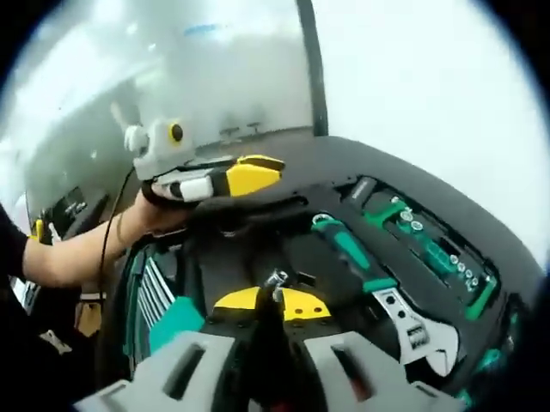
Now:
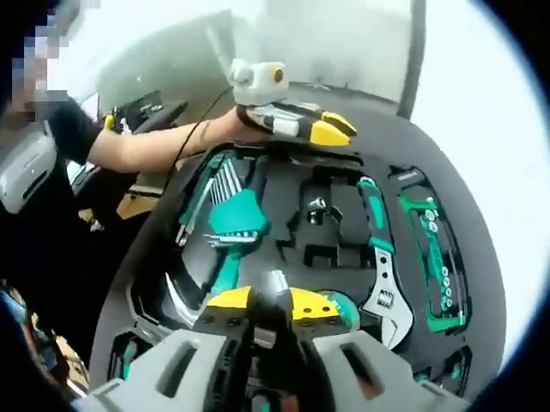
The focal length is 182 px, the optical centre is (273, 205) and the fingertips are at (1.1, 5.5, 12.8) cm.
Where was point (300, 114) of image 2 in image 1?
[210, 168]
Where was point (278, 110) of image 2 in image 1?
[185, 172]
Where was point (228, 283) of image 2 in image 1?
out of view
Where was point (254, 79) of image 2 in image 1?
[150, 143]
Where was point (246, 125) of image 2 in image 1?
[158, 207]
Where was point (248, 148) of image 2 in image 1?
[170, 235]
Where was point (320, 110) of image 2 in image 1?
[234, 158]
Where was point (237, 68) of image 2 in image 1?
[131, 135]
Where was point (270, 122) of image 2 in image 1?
[178, 190]
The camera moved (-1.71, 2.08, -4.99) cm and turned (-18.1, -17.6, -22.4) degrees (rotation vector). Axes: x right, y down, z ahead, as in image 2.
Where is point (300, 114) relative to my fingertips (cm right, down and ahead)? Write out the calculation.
In image 1: (210, 168)
Lens distortion: too large to triangulate
Estimated depth ≈ 22.9 cm
Right of the camera ≈ 3.8 cm
Down from the camera ≈ -12.6 cm
From the fingertips = (right, down, depth) − fingertips = (3.8, -12.6, 22.9) − (1.1, 5.5, 12.8) = (2.7, -18.1, 10.1) cm
Between the fingers? no
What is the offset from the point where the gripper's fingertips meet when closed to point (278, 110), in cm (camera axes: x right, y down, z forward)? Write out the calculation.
In image 1: (185, 172)
Lens distortion: too large to triangulate
Estimated depth ≈ 23.0 cm
Right of the camera ≈ 0.8 cm
Down from the camera ≈ -13.3 cm
From the fingertips = (right, down, depth) − fingertips = (0.8, -13.3, 23.0) − (1.1, 5.5, 12.8) = (-0.3, -18.8, 10.2) cm
Between the fingers? no
